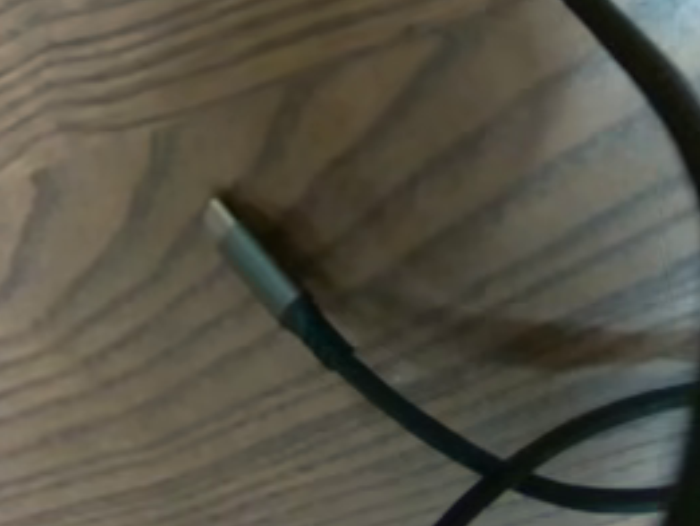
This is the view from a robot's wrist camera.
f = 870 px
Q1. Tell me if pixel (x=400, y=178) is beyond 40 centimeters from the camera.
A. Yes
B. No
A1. B

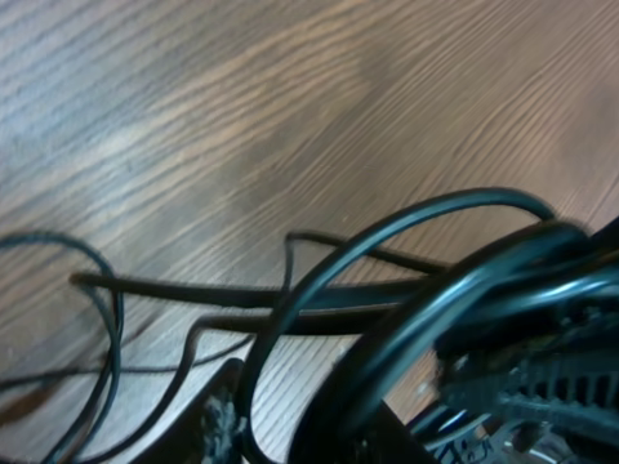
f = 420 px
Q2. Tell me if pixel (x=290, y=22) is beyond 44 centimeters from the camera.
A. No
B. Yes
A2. A

